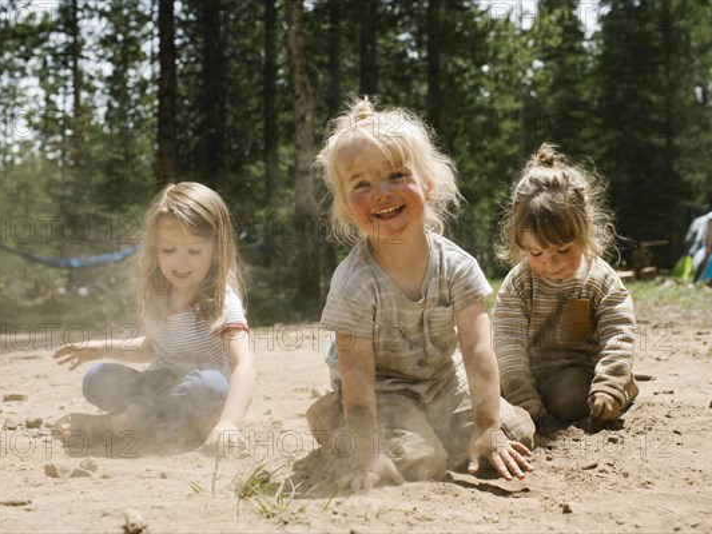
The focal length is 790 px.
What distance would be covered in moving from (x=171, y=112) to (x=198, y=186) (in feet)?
24.3

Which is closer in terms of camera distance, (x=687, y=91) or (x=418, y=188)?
(x=418, y=188)

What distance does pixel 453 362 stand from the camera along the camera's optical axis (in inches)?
126

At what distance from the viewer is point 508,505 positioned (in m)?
2.35

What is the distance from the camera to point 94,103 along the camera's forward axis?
14316mm

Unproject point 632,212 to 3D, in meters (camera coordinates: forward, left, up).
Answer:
(23.54, -8.23, 1.61)

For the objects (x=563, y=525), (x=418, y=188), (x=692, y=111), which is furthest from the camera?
(x=692, y=111)

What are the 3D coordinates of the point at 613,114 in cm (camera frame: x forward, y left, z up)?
(2346, -765, 454)

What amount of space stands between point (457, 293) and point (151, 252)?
1534 millimetres

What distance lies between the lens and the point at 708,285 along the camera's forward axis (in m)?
12.7

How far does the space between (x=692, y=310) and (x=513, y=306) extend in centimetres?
556

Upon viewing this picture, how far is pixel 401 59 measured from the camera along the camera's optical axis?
15.4 m

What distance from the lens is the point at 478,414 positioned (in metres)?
2.78

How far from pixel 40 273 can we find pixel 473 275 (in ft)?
53.3

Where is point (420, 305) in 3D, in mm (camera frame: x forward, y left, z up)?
(2895, -235, -140)

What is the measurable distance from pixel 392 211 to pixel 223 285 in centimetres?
108

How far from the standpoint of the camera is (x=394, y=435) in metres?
2.77

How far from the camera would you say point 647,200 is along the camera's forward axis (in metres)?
23.4

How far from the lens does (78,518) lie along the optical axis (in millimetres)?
2141

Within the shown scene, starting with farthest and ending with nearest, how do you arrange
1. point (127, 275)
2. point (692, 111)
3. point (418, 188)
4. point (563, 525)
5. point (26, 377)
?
point (692, 111), point (127, 275), point (26, 377), point (418, 188), point (563, 525)

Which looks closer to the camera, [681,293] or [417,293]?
[417,293]

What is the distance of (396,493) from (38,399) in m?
2.83
